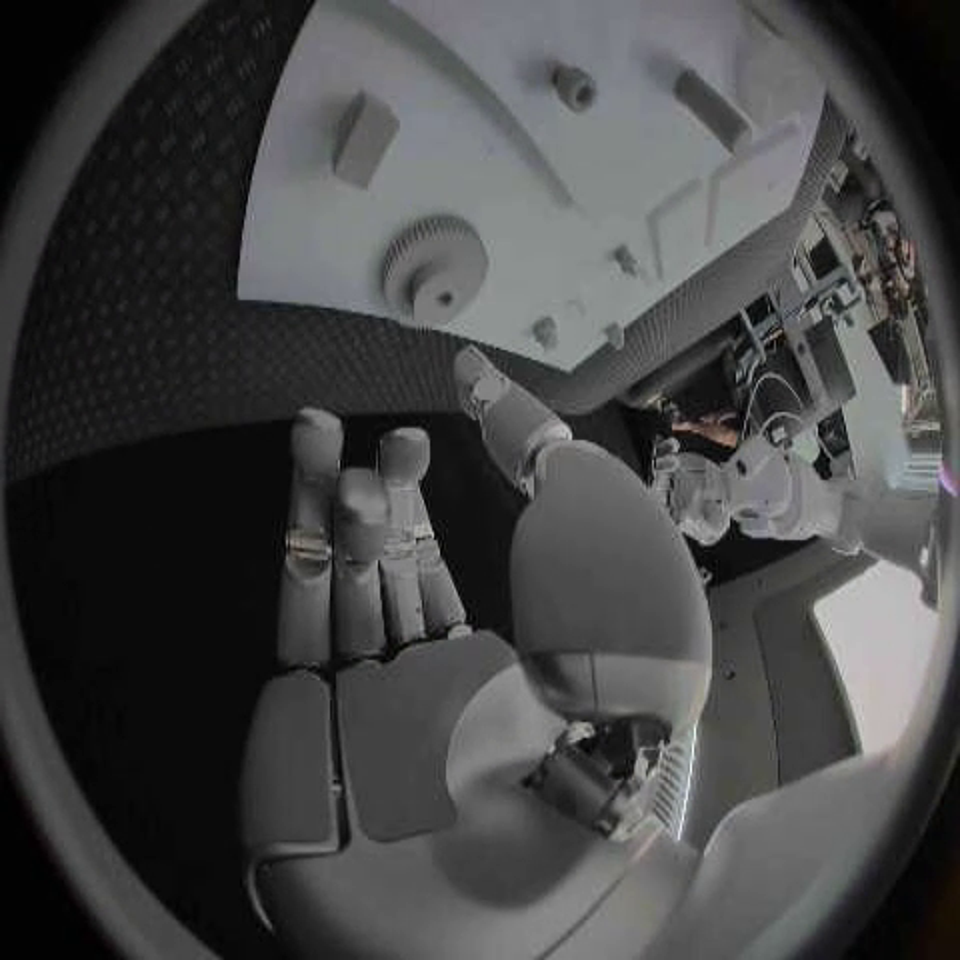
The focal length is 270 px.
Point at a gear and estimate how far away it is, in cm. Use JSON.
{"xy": [431, 267], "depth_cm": 11.5}
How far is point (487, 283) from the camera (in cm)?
16.4
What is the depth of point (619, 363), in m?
0.453
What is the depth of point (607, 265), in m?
0.184
